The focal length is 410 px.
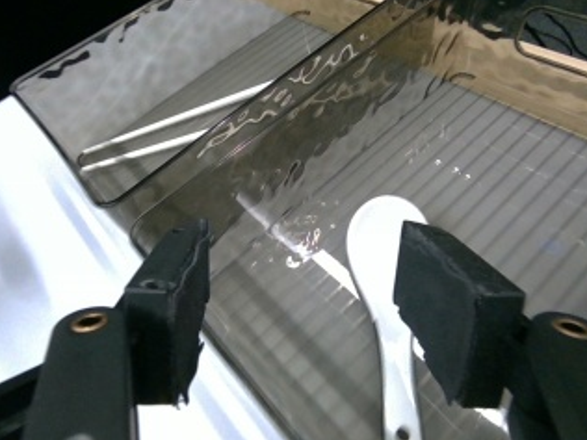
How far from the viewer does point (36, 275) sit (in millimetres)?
266

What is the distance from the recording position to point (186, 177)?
0.669 ft

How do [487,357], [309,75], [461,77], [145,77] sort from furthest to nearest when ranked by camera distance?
[145,77], [461,77], [309,75], [487,357]

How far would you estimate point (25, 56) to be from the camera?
45.2 centimetres

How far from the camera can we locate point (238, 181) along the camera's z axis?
231mm

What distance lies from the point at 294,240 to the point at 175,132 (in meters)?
0.145

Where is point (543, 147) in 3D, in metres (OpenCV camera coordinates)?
(0.151, -0.044, 0.256)

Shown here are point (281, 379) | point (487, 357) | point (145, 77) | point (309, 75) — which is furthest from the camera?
point (145, 77)

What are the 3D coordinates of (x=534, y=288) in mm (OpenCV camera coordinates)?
(119, 34, 209)

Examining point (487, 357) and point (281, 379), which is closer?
point (487, 357)

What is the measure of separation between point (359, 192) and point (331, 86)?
0.224 feet

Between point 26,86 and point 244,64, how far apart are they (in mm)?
171

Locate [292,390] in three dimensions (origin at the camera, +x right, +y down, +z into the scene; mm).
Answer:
(-1, 84, 200)

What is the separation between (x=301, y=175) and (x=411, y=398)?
14.4cm

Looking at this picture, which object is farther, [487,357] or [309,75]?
[309,75]

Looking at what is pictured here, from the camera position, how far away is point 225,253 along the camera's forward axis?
25.0 cm

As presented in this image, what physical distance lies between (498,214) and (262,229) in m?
0.137

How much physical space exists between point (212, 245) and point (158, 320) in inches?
7.23

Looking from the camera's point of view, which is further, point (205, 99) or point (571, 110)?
point (205, 99)

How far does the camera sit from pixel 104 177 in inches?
12.07

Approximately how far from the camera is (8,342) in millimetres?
241

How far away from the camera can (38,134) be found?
13.86 inches

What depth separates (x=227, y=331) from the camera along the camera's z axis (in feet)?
0.735
